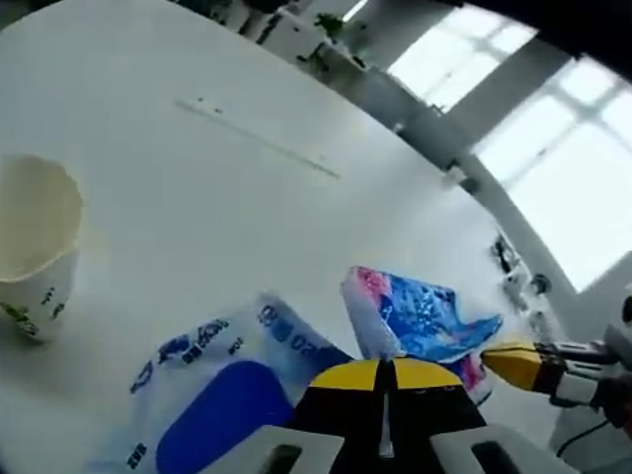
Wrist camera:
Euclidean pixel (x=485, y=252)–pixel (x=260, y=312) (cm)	88
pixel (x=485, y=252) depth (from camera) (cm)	84
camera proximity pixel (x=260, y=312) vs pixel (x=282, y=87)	pixel (x=260, y=312)
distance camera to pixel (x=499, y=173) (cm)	215
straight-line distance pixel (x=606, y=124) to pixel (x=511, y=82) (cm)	114
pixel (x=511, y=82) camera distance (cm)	214
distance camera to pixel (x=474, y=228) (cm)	98
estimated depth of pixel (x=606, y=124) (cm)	131
